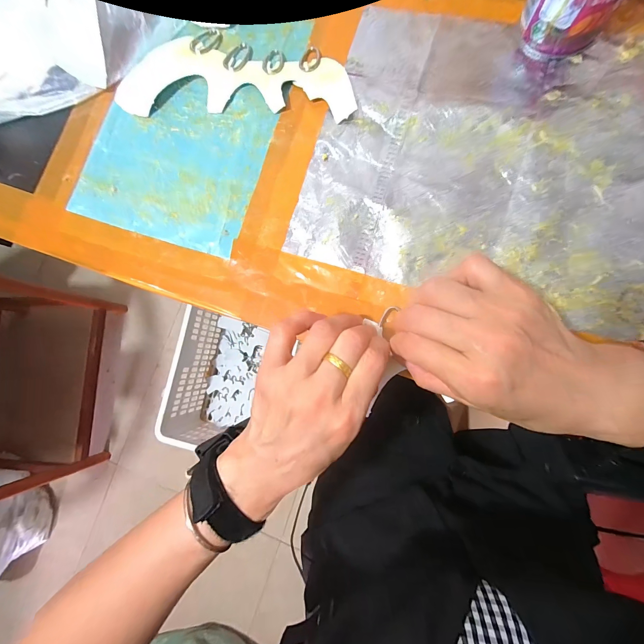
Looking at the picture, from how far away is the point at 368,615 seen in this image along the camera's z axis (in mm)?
217

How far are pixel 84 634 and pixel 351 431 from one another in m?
0.221

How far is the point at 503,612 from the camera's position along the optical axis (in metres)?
0.196

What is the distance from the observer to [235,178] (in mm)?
276

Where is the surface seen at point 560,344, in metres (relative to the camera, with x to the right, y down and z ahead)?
(0.134, 0.013, 0.173)

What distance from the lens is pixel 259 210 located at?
0.882 ft

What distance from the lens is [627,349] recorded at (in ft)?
0.598

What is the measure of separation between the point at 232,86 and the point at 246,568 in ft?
4.071

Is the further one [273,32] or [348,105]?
[273,32]

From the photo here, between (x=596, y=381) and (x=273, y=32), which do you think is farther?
(x=273, y=32)

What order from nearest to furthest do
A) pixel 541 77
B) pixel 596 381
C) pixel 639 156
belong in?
pixel 596 381 < pixel 639 156 < pixel 541 77

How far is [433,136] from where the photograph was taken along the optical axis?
0.843 ft

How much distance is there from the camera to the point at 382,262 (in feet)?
0.819

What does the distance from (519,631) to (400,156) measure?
1.130 ft

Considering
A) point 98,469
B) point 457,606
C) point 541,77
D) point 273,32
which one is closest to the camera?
point 457,606

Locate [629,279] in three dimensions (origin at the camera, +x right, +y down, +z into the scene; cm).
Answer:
(22.5, -3.1, 22.4)

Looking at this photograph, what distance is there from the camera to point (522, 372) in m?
0.161

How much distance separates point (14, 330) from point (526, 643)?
1588 millimetres

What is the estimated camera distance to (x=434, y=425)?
14.70 inches

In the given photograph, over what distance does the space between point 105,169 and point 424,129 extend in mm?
297

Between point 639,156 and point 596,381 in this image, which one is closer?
point 596,381

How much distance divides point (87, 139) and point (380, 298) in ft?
1.059

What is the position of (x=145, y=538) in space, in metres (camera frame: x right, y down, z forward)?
(-0.128, 0.156, 0.221)
